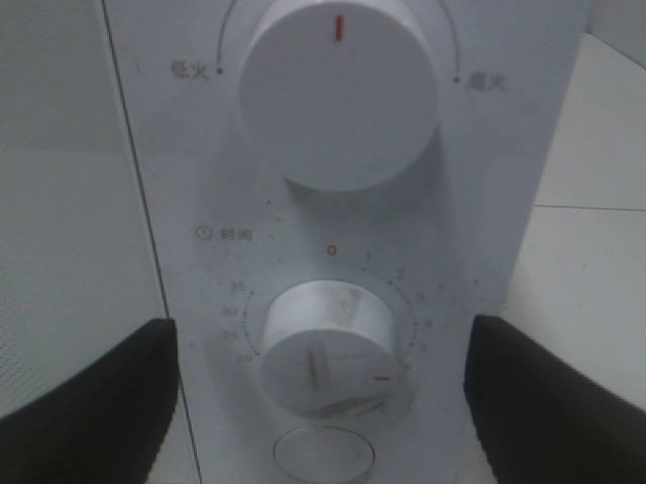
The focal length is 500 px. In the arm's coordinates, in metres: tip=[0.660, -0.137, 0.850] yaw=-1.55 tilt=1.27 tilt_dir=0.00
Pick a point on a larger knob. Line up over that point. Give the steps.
Larger knob: at (340, 96)
Spot straight below the gripper: (321, 369)
Gap right in the picture ≈ -0.001 m
Gap up in the picture ≈ 0.009 m
Picture right, in the arm's axes = (cos(yaw), sin(yaw)) = (cos(-1.55), sin(-1.55)) = (0.021, -1.000)
Picture up, in the arm's axes = (-sin(yaw), cos(yaw)) = (1.000, 0.021)
Move = gap right * picture right + gap up * picture up = -0.001 * (0.021, -1.000) + 0.009 * (1.000, 0.021) = (0.009, 0.001) m
Target = tip + move = (0.660, -0.137) + (0.009, 0.001) = (0.669, -0.136) m
Distance to move = sqrt(0.009^2 + 0.001^2) = 0.009 m
Already lined up (within 0.02 m)? 0.009 < 0.02, so yes
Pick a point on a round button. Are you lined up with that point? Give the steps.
Round button: at (323, 453)
Spot straight below the gripper: (321, 369)
Gap right in the picture ≈ 0.006 m
Gap up in the picture ≈ 0.015 m, ignoring height (the point only appears below the landing spot because of the viewpoint)
Picture right, in the arm's axes = (cos(yaw), sin(yaw)) = (cos(-1.55), sin(-1.55)) = (0.021, -1.000)
Picture up, in the arm's axes = (-sin(yaw), cos(yaw)) = (1.000, 0.021)
Move = gap right * picture right + gap up * picture up = 0.006 * (0.021, -1.000) + 0.015 * (1.000, 0.021) = (0.015, -0.006) m
Target = tip + move = (0.660, -0.137) + (0.015, -0.006) = (0.675, -0.143) m
Distance to move = sqrt(0.015^2 + (-0.006)^2) = 0.016 m
Lined up (within 0.02 m)? 0.016 < 0.02, so yes
